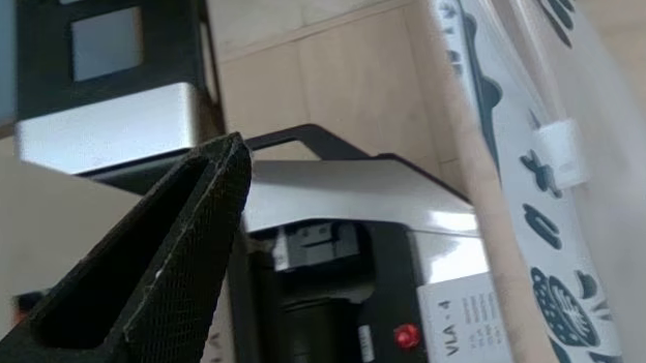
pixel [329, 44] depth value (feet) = 4.0
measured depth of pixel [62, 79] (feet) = 1.8
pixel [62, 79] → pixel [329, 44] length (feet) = 2.4
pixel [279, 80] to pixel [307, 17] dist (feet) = 0.4
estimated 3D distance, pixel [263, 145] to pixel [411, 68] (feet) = 1.1
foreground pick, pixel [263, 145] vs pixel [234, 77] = pixel [263, 145]
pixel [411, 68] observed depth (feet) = 3.8
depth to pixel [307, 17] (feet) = 4.1
